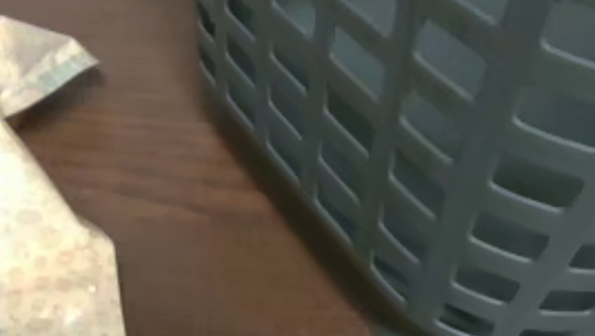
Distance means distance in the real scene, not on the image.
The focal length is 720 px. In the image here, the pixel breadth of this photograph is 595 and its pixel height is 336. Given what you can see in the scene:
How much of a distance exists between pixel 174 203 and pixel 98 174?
1.58 inches

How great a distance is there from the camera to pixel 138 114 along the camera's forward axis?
1.230 ft

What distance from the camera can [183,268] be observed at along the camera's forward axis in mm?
304

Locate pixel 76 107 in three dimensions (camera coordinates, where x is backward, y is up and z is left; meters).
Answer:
(-0.370, 0.031, 0.117)

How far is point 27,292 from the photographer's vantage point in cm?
25.5

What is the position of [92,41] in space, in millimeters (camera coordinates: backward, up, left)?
(-418, 75, 123)

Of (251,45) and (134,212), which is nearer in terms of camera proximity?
(251,45)

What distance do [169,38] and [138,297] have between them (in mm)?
194

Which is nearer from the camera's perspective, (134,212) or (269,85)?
(269,85)

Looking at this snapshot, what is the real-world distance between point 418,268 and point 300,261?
0.305 feet

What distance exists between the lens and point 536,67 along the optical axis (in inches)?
6.38

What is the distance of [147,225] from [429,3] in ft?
0.603

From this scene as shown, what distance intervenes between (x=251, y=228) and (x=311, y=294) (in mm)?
43

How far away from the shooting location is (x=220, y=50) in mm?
300

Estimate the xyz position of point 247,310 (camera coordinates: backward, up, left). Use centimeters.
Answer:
(-29.4, -5.7, 2.1)

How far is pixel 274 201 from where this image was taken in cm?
34.2

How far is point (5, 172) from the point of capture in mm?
260

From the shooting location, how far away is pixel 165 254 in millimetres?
307

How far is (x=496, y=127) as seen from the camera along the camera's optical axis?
7.09 inches
